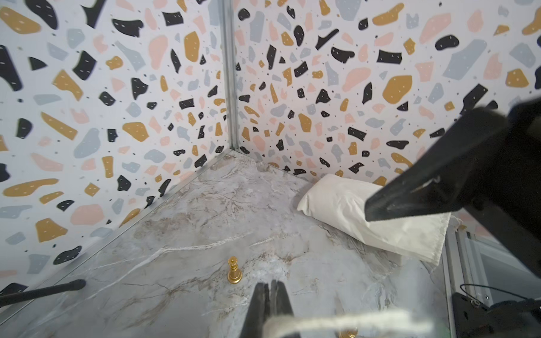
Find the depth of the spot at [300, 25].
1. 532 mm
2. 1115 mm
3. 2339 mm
1. 532 mm
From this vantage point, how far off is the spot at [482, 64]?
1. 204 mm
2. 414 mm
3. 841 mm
2. 414 mm
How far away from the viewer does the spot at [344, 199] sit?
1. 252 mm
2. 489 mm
2. 489 mm
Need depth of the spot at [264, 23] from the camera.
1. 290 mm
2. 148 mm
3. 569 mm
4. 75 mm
3. 569 mm
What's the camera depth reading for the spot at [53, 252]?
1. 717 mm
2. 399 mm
2. 399 mm
